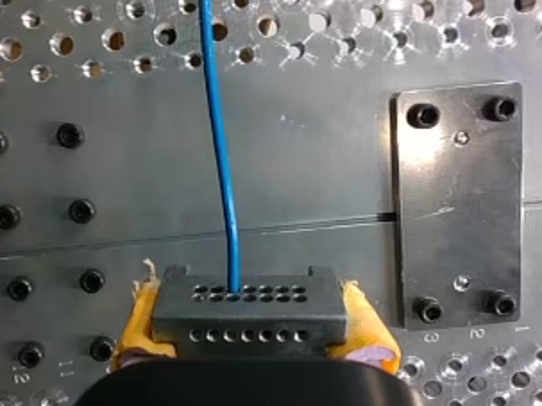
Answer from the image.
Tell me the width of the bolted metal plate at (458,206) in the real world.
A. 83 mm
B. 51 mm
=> B
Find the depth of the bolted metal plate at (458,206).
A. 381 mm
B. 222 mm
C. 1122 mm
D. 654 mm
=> B
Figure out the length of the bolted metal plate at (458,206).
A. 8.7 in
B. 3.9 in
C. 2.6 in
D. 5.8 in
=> B
